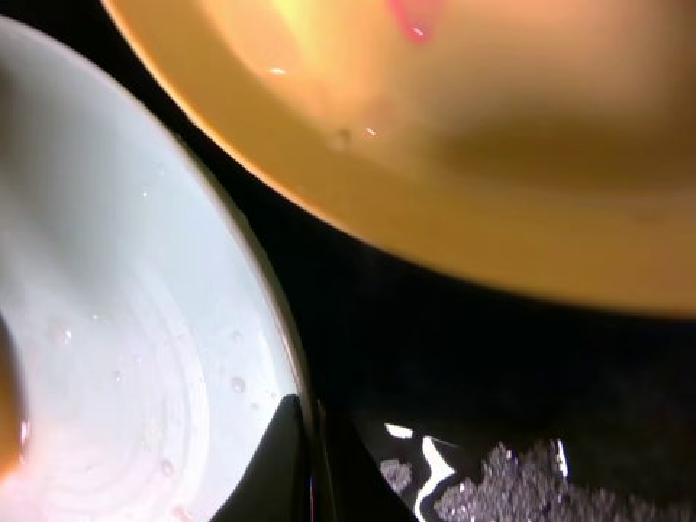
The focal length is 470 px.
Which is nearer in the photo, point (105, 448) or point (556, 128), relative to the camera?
point (556, 128)

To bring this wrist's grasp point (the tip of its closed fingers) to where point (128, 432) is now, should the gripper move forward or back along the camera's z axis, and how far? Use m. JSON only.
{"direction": "forward", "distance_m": 0.026}

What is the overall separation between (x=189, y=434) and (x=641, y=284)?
0.102 metres

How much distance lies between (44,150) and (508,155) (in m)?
0.108

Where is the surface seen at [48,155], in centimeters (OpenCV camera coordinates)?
(-7.6, -2.7, 11.1)

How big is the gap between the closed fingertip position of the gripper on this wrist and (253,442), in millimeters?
21

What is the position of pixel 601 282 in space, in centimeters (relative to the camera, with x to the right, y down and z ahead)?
(4.2, 0.4, 8.4)

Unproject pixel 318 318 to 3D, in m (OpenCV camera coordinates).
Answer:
(-0.007, 0.012, 0.102)

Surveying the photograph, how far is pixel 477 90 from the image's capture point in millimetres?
83

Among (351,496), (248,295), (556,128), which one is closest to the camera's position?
(351,496)

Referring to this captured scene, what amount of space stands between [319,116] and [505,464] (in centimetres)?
7.8

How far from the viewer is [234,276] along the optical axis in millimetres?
103

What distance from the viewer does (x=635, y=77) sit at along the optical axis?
0.254ft

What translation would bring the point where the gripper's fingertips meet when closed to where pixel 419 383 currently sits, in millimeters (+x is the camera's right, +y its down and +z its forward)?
(25, -9, 5)

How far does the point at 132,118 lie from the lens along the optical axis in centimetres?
10.2

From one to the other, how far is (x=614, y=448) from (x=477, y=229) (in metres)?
0.047

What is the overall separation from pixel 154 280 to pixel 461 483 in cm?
8.2

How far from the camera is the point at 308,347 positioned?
0.104 metres

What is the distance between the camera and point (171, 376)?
0.372 ft

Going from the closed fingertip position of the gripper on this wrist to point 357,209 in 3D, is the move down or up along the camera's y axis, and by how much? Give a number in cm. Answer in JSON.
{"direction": "up", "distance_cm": 4.4}

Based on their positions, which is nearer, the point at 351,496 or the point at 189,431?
the point at 351,496

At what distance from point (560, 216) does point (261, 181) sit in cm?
5.8

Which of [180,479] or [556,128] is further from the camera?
[180,479]

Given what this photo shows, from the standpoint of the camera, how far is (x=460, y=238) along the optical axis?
0.289 feet

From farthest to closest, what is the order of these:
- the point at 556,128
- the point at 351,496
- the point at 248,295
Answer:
the point at 248,295, the point at 556,128, the point at 351,496

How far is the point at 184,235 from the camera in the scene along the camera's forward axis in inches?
4.13

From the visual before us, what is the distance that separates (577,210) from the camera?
0.084m
